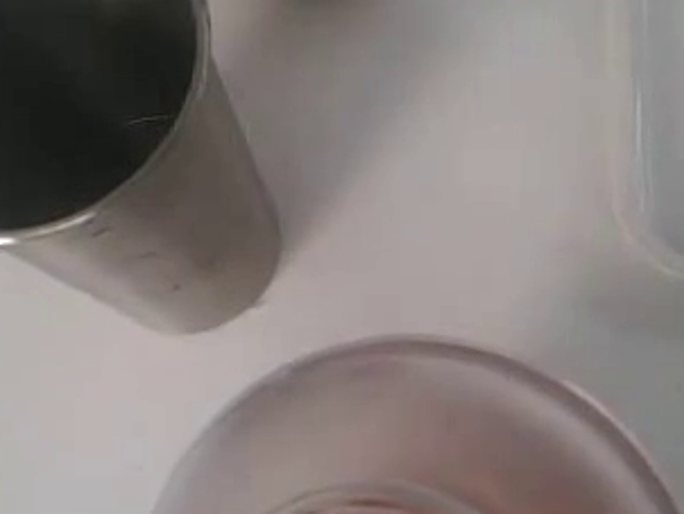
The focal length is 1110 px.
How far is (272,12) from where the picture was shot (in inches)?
14.50

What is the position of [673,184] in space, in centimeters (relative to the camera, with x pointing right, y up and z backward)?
(9.6, 2.1, -32.7)

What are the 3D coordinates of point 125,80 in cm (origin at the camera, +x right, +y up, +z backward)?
(-5.2, 4.3, -27.2)

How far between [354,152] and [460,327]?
0.214 feet

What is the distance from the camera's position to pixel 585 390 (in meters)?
0.32

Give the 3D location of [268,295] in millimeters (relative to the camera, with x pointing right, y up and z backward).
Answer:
(-23, -12, -341)

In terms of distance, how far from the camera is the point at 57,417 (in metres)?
0.34

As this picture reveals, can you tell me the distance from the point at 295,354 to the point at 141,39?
114mm

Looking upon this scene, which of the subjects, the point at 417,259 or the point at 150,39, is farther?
the point at 417,259

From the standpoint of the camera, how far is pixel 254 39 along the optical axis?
0.37 meters

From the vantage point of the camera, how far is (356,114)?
35.2 cm

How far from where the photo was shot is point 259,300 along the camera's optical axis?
341 millimetres

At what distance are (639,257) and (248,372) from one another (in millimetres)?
120

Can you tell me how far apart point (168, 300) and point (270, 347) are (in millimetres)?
58

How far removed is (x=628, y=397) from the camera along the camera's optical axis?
31.3 cm

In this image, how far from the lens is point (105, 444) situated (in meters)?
0.34

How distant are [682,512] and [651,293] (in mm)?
62

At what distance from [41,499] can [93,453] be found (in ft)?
0.07

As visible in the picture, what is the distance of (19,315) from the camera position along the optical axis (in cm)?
35.3
